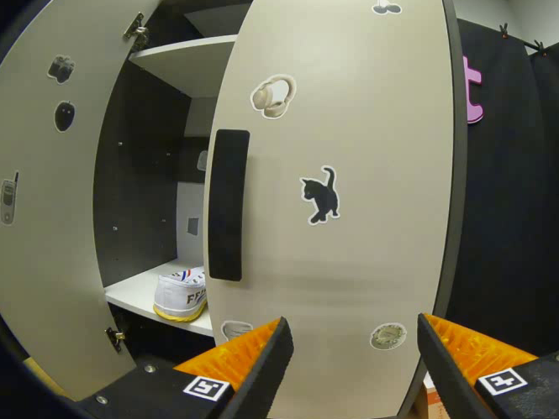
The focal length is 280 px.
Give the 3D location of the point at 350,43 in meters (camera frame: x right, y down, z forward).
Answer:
(0.065, -0.205, 0.230)

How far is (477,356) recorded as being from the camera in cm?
7.5

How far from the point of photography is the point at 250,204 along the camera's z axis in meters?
0.254

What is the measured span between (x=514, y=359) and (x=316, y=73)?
0.296m

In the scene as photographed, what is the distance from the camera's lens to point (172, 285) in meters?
0.318

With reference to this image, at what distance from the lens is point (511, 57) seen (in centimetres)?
55.9

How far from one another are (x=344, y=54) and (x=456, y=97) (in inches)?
5.35

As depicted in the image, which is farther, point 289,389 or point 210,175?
point 289,389

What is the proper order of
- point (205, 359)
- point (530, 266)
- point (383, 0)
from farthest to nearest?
point (530, 266), point (383, 0), point (205, 359)

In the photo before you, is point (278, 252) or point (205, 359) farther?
point (278, 252)

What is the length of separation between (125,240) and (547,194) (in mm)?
1167

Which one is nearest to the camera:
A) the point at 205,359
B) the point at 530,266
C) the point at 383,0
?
the point at 205,359

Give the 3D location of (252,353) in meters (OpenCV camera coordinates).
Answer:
(-0.018, 0.080, 0.115)

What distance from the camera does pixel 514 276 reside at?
0.575 m

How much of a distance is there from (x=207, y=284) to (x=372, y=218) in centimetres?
18.7

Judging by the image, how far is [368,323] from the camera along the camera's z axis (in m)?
0.252

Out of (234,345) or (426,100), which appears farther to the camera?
(426,100)

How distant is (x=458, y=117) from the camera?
0.220m

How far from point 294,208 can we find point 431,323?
0.542ft

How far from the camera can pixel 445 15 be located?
21.0cm

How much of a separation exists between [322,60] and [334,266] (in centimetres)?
24.0

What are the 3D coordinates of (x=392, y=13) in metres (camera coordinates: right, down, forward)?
(0.118, -0.274, 0.219)

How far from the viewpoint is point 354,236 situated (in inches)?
9.66
